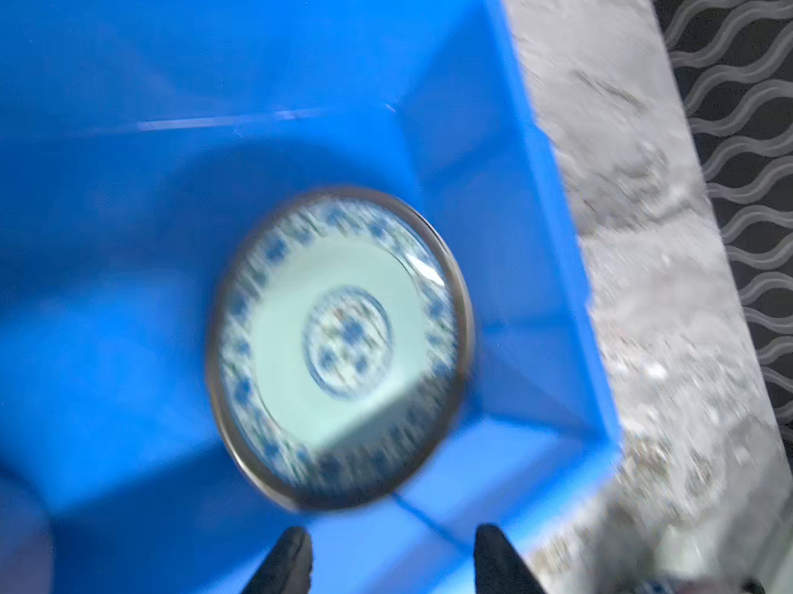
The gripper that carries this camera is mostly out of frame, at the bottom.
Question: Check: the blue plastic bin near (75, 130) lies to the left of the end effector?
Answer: yes

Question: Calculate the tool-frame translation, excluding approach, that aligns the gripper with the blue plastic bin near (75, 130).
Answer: Go 14.7 centimetres to the left and 7.6 centimetres up.

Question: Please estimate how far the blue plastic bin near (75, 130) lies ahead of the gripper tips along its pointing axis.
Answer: It's 14.4 centimetres.

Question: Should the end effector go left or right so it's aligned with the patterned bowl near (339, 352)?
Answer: Left, I think.

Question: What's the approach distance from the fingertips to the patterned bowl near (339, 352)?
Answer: About 11.9 centimetres.

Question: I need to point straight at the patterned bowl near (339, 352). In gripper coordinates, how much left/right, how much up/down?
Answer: The alignment correction needed for the patterned bowl near (339, 352) in the tool frame is 2.7 centimetres to the left and 2.2 centimetres down.

